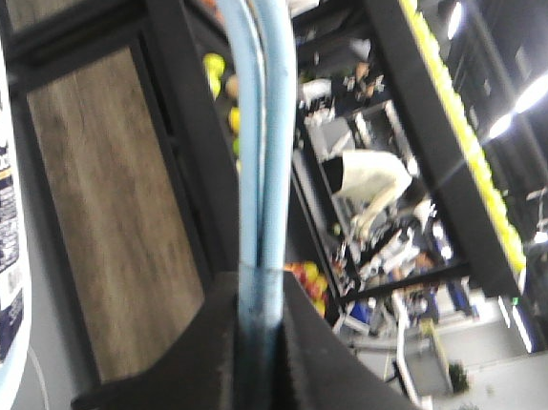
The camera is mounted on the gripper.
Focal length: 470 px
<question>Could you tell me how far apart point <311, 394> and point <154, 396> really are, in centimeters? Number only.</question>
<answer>2.2</answer>
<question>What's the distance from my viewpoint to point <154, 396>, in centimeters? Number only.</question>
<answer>6.6</answer>
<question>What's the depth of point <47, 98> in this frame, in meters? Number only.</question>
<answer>1.458</answer>
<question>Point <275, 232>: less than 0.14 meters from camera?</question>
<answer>Yes</answer>
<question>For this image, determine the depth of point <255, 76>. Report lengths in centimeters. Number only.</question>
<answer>8.5</answer>
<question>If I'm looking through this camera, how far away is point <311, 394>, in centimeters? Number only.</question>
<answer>6.7</answer>
